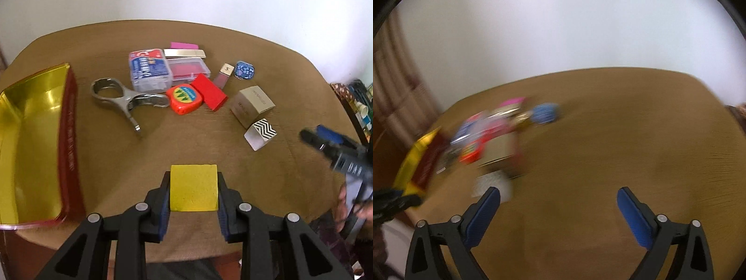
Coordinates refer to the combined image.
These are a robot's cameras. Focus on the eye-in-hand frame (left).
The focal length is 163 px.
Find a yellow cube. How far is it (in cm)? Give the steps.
Pixel: (194, 187)
Edge pixels: (169, 187), (218, 187)
Size in the image = 218 - 169 = 49 px
Actual size ~ 3.0 cm
Depth = focal length * actual size / size in the image = 163 * 3.0 / 49 = 10.0 cm
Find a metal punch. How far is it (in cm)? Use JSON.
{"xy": [122, 100], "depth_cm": 20.7}
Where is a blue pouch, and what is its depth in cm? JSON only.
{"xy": [244, 70], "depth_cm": 30.3}
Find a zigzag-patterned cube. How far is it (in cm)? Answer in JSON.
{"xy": [260, 133], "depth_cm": 20.5}
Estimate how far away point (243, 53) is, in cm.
38.7
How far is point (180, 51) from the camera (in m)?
0.294
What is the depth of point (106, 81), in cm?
23.2
